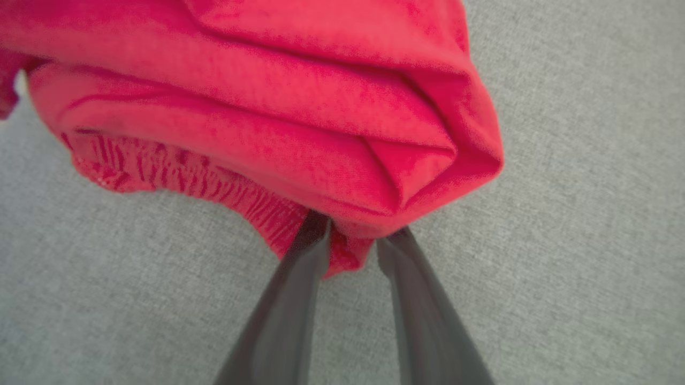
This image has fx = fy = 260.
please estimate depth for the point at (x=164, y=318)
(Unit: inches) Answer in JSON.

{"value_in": 3.7}

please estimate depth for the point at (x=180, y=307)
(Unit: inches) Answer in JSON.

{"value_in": 3.8}

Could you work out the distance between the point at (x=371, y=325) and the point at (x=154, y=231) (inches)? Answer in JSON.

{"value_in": 3.5}

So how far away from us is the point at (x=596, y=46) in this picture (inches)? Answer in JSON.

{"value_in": 4.7}

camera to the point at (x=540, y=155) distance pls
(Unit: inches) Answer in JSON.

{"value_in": 4.3}

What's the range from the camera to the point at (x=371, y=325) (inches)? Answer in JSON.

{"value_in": 3.9}

